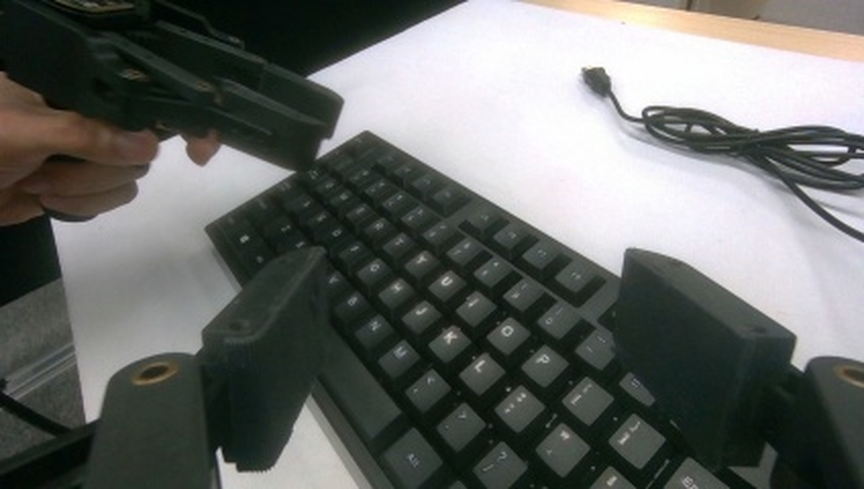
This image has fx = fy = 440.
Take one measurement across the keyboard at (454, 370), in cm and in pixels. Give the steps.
Real size ≈ 12.7 cm
Edges: (345, 442), (606, 272)
Size in the image = √((606 − 345)² + (442 − 272)²) = 311 px
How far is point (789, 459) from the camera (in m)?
0.063
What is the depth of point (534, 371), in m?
0.163
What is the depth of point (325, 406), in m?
0.178
